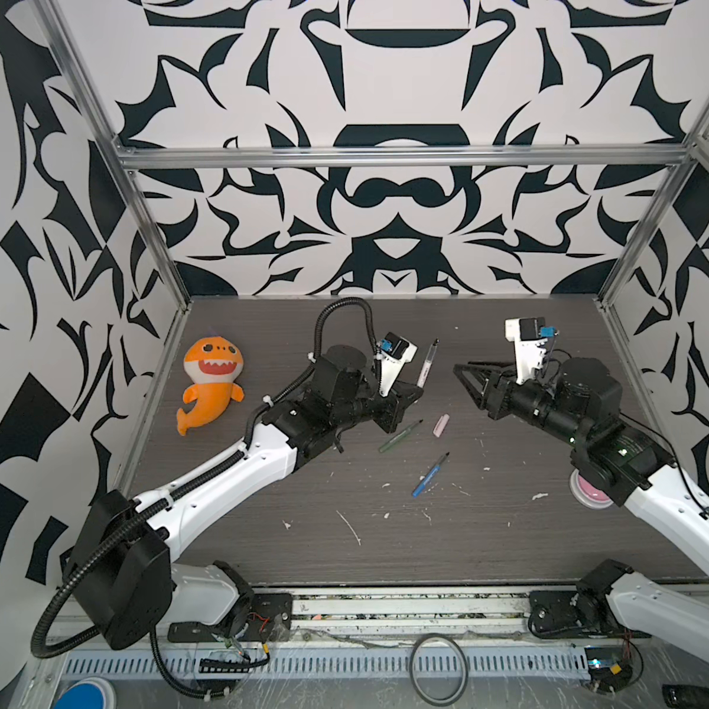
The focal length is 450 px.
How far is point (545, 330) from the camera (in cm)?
60.9
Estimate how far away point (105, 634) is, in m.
0.411
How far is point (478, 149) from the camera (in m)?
0.982
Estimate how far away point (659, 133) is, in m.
0.950
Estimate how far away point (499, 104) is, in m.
0.899
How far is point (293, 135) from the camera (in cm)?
94.5
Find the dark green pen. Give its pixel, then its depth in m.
(390, 443), 0.958 m
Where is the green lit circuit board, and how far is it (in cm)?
(603, 663), 71.7 cm
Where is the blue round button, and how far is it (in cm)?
(84, 692), 66.6 cm
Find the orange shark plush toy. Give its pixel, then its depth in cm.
(212, 365), 98.5 cm
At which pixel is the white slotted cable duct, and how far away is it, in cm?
(432, 666), 70.9 cm
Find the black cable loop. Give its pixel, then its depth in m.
(467, 670), 0.690 m
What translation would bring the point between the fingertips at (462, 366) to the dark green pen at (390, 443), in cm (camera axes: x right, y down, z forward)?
-10.5, 17.7, 25.4
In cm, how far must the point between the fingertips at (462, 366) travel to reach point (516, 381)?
10.4
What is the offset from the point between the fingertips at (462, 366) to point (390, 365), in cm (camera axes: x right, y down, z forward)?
-11.4, -0.2, -1.6
